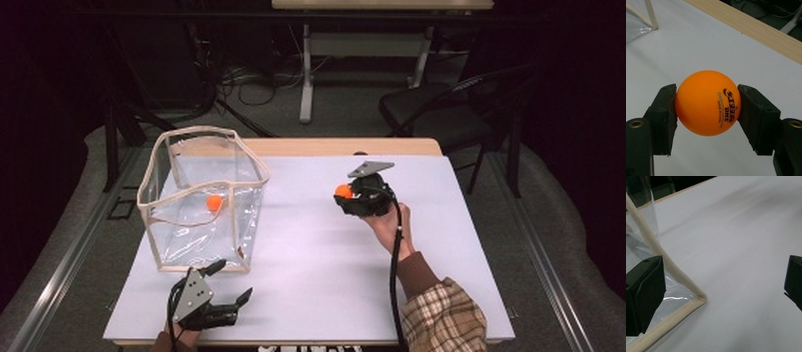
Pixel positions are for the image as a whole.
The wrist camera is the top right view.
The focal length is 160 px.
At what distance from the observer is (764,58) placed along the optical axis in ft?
0.952

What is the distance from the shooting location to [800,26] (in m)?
1.476

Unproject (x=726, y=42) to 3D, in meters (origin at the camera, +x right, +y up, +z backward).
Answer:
(0.021, 0.085, -0.300)

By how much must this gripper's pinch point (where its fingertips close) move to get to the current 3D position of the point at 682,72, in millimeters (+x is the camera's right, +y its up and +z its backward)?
(-45, 31, -135)

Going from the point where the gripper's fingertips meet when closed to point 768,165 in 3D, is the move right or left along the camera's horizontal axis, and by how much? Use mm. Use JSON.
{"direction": "right", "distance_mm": 68}

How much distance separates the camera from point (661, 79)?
0.234m

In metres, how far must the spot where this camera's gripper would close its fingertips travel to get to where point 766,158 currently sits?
0.132

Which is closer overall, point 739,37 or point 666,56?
point 666,56

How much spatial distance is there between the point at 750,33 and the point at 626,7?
0.274m

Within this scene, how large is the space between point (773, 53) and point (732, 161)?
201mm

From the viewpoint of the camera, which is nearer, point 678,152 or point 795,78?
point 678,152

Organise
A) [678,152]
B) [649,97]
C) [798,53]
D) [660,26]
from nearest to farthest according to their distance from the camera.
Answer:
1. [678,152]
2. [649,97]
3. [660,26]
4. [798,53]

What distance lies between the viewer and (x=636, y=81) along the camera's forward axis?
0.225 meters

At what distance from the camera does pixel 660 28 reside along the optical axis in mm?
298

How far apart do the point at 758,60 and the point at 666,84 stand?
161mm

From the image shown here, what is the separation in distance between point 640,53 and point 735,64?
0.161m

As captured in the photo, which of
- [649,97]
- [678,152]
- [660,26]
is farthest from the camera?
[660,26]

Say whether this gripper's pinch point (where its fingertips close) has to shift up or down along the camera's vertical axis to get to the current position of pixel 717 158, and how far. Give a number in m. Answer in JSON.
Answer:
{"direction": "down", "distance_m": 0.075}

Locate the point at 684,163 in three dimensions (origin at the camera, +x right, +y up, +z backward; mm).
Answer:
(-34, -86, -177)

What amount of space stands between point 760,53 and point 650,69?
19.2 cm

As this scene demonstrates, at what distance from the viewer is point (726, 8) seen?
40.3cm

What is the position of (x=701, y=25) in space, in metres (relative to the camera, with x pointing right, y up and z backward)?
(-0.025, 0.126, -0.319)

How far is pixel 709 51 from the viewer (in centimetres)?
28.1

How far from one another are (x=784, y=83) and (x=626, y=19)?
0.315 m

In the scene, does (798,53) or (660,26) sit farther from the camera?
(798,53)

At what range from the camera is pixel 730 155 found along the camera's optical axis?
191 millimetres

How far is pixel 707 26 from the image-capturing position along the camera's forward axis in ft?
1.049
